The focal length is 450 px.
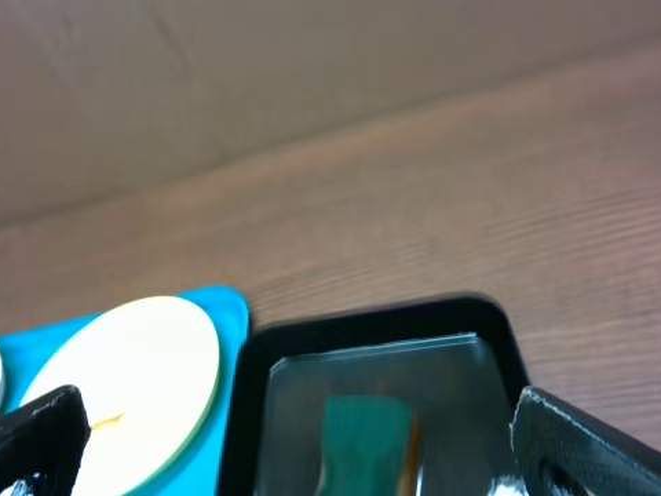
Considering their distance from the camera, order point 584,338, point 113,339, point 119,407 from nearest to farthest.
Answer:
point 584,338, point 119,407, point 113,339

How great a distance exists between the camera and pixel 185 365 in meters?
0.373

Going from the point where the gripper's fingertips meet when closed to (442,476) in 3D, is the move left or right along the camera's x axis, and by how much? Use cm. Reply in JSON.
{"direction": "right", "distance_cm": 7.3}

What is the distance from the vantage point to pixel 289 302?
402mm

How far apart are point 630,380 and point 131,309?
0.397 metres

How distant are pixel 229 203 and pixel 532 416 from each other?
1.636ft

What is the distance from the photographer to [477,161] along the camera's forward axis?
476 mm

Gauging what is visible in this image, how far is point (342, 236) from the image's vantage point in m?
0.450

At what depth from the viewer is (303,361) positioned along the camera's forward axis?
34.8 centimetres

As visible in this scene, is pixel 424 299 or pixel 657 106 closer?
pixel 424 299

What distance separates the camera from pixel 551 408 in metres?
0.084

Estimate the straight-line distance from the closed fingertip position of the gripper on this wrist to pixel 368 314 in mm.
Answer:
230

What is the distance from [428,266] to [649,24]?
0.421 meters

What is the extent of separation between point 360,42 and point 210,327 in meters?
0.373

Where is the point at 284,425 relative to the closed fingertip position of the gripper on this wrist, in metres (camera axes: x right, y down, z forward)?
(-0.026, 0.090, 0.218)

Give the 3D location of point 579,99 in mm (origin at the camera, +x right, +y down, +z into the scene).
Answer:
(272, -163, 507)

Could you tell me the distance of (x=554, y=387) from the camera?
0.291 meters

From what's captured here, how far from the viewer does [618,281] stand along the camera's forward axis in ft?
1.088

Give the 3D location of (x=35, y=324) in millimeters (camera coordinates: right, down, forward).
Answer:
(-336, 87, 482)

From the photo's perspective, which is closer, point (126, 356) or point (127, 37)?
point (126, 356)

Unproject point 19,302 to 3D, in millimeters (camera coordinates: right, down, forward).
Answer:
(-384, 67, 522)

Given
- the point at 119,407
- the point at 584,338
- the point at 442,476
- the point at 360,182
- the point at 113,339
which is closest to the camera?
the point at 442,476

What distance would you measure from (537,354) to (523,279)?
0.221ft

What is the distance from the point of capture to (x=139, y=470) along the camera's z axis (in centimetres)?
31.2

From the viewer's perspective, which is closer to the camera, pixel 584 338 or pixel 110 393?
pixel 584 338

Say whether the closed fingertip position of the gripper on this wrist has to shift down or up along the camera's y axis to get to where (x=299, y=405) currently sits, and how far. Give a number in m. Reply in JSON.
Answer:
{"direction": "down", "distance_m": 0.079}

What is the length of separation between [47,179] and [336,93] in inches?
17.57
